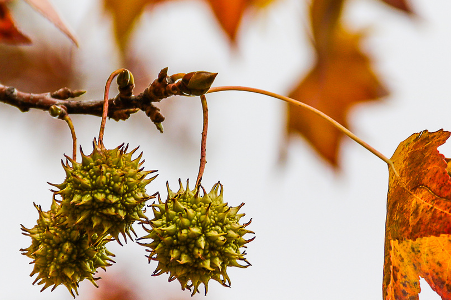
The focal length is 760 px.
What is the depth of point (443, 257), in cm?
22.4
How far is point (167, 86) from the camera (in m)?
0.22
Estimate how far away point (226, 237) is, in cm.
23.5
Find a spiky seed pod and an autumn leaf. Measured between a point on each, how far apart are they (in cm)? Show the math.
Spiky seed pod: pixel (196, 236), depth ≈ 22.9 cm
Autumn leaf: pixel (441, 250), depth ≈ 22.4 cm
Difference in the image plane ≈ 7.2 cm
Depth difference = 22.9 − 22.4 = 0.5 cm
Distance = √(difference in the image plane² + depth difference²) = √(7.2² + 0.5²) = 7.2 cm
